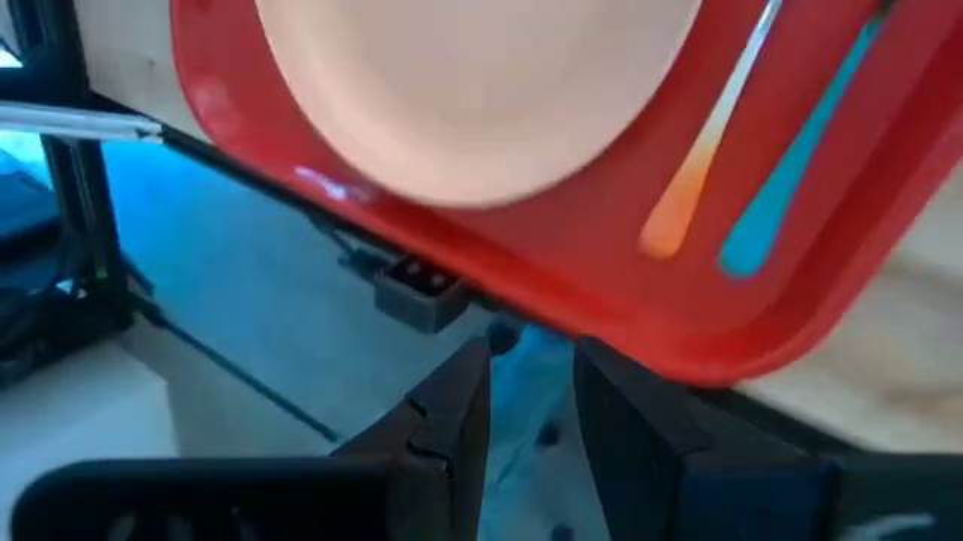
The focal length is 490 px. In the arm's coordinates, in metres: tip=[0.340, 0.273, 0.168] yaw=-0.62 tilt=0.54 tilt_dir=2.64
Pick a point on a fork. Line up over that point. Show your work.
Fork: at (685, 203)
Where the gripper would land: (688, 190)
Error right in the picture ≈ -0.001 m
Error up in the picture ≈ -0.007 m
Picture right, in the arm's axes = (cos(yaw), sin(yaw)) = (cos(-0.62), sin(-0.62)) = (0.814, -0.581)
Picture up, in the arm's axes = (-sin(yaw), cos(yaw)) = (0.581, 0.814)
Move = error right * picture right + error up * picture up = -0.001 * (0.814, -0.581) + (-0.007) * (0.581, 0.814) = (-0.005, -0.005) m
New position = tip + move = (0.340, 0.273) + (-0.005, -0.005) = (0.335, 0.268) m
Distance to move = sqrt((-0.005)^2 + (-0.005)^2) = 0.007 m
Lined up before moving (within 0.02 m)? 0.007 < 0.02, so yes
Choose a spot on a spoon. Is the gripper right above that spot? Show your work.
Spoon: at (792, 166)
Where the gripper would land: (688, 190)
Error right in the picture ≈ 0.041 m
Error up in the picture ≈ 0.016 m
Picture right, in the arm's axes = (cos(yaw), sin(yaw)) = (cos(-0.62), sin(-0.62)) = (0.814, -0.581)
Picture up, in the arm's axes = (-sin(yaw), cos(yaw)) = (0.581, 0.814)
Move = error right * picture right + error up * picture up = 0.041 * (0.814, -0.581) + 0.016 * (0.581, 0.814) = (0.043, -0.011) m
New position = tip + move = (0.340, 0.273) + (0.043, -0.011) = (0.383, 0.262) m
Distance to move = sqrt(0.043^2 + (-0.011)^2) = 0.044 m
Lined up (within 0.02 m)? 0.044 >= 0.02, so no
